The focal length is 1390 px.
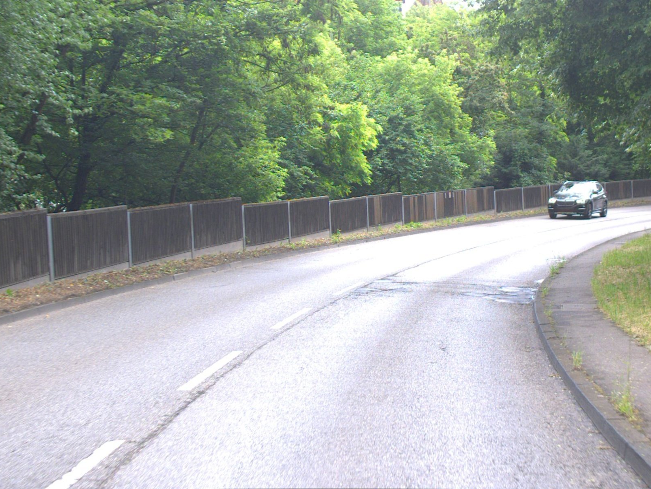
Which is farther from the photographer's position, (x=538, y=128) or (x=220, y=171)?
(x=538, y=128)

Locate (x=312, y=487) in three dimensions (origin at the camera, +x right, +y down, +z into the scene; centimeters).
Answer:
(-7, 136, 786)

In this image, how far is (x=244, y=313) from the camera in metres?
19.6

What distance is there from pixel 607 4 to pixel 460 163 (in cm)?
3052

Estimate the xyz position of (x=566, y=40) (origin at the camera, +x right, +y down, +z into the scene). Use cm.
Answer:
(430, -362, 2489)

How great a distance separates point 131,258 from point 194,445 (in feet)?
49.7

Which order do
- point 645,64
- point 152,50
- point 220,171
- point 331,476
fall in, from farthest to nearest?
point 220,171 → point 152,50 → point 645,64 → point 331,476

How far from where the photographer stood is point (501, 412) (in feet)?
36.0

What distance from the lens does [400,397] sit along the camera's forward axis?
38.4ft

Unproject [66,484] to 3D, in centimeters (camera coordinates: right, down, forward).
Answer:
(-148, 136, 798)

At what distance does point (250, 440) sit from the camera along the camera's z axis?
31.1 ft

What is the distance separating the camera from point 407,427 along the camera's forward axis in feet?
33.5

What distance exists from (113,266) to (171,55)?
7997mm

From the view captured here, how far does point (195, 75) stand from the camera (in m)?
29.2

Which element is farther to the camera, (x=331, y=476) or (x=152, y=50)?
(x=152, y=50)

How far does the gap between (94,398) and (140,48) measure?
1959 centimetres

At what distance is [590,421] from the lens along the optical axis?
34.5 ft

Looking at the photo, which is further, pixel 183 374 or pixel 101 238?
pixel 101 238

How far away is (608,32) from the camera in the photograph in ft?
75.8

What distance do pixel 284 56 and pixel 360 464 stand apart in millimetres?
27985

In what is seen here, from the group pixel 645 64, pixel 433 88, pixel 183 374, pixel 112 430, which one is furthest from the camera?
pixel 433 88

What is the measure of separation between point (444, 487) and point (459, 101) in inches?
1911

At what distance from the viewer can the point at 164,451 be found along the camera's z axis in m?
9.00
